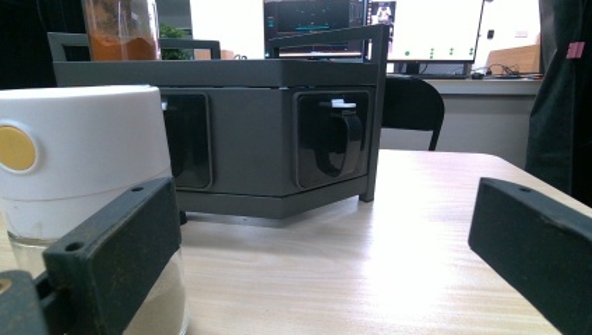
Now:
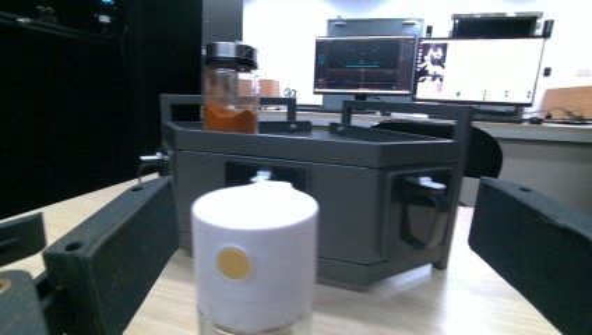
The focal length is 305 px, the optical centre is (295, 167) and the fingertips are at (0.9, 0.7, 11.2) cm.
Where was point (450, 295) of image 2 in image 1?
[375, 222]
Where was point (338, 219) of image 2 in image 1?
[244, 149]
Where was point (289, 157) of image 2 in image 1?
[186, 83]
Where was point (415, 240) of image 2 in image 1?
[334, 169]
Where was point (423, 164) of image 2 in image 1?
[335, 85]
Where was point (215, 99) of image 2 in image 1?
[98, 24]
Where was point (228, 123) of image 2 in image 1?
[117, 52]
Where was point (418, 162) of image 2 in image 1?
[328, 83]
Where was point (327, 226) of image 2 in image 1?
[233, 158]
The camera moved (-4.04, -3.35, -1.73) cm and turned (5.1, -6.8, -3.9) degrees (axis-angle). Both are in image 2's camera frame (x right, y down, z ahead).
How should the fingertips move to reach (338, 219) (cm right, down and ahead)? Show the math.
In image 1: (244, 149)
Lens distortion: small
Corrected for the turn = (244, 149) rotated by (-5.1, 6.8, 3.9) degrees = (281, 174)
Disparity in x = 281 - 338 = -57 px
Pixels from centre = 281 - 295 = -14 px
Depth = (focal length * move right - pixels from centre * move ahead) / disparity = (305 * (-4.04) - (-14) * (-1.73)) / (-57) = (-1232.2 - 24.22) / (-57) = -1256.42 / (-57) = 22.0 cm
Right of the camera = (x - centre x) * depth / focal length = (338 - 295) * 22.0 / 305 = 3.1 cm
Down from the camera = (y - centre y) * depth / focal length = (219 - 167) * 22.0 / 305 = 3.8 cm
From the fingertips = (right, down, depth) - fingertips = (3.1, 3.8, 22.0) - (0.9, 0.7, 11.2) = (2.2, 3.1, 10.8) cm
Between the fingers? no
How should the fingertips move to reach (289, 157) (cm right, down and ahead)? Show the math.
In image 1: (186, 83)
Lens distortion: small
Corrected for the turn = (186, 83) rotated by (-5.1, 6.8, 3.9) degrees = (232, 108)
Disparity in x = 232 - 289 = -57 px
Pixels from centre = 232 - 295 = -63 px
Depth = (focal length * move right - pixels from centre * move ahead) / disparity = (305 * (-4.04) - (-63) * (-1.73)) / (-57) = (-1232.2 - 108.99) / (-57) = -1341.19 / (-57) = 23.5 cm
Right of the camera = (x - centre x) * depth / focal length = (289 - 295) * 23.5 / 305 = -0.5 cm
Down from the camera = (y - centre y) * depth / focal length = (157 - 167) * 23.5 / 305 = -0.8 cm
From the fingertips = (right, down, depth) - fingertips = (-0.5, -0.8, 23.5) - (0.9, 0.7, 11.2) = (-1.4, -1.5, 12.3) cm
Between the fingers? no
